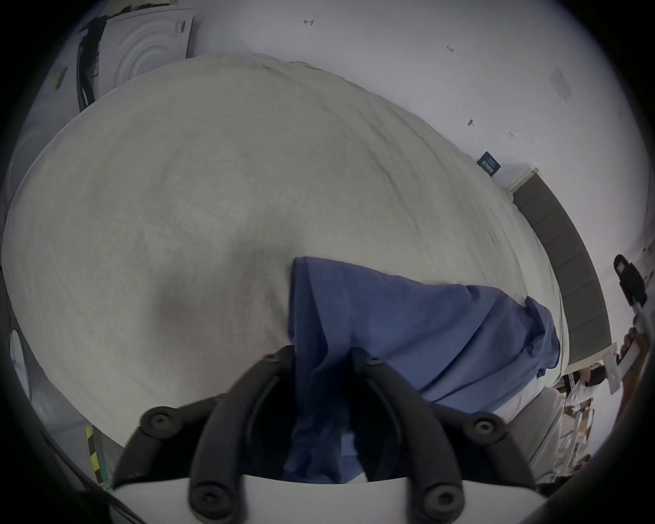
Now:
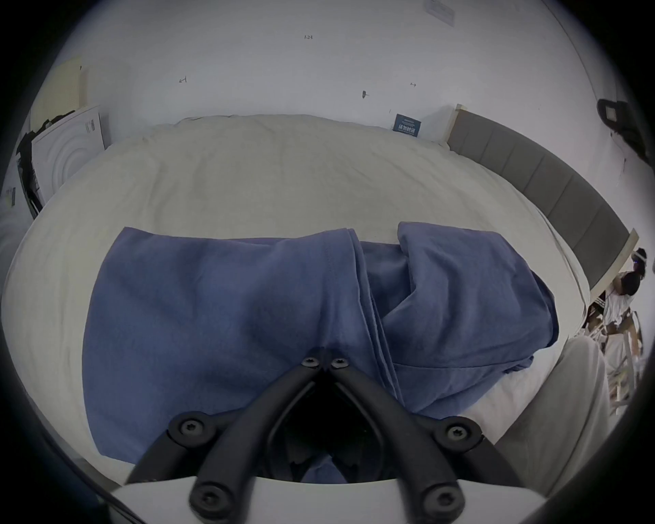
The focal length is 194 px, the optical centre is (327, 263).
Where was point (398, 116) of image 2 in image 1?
[486, 153]
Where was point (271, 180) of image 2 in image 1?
[466, 228]
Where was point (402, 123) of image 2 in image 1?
[486, 160]
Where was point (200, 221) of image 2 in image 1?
[454, 257]
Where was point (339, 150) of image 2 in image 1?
[476, 199]
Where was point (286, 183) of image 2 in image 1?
[473, 235]
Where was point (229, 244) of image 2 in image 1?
[492, 298]
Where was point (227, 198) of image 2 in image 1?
[456, 236]
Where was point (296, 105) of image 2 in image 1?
[411, 102]
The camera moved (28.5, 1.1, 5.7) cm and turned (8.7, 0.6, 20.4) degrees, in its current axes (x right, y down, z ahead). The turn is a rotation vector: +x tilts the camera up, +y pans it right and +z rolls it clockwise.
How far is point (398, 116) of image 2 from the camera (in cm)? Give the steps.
In image 1: (486, 153)
Lens distortion: too large to triangulate
Depth by eye ~ 87.4 cm
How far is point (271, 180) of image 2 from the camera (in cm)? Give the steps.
In image 1: (466, 228)
Lens distortion: too large to triangulate
Depth by eye ~ 23.6 cm
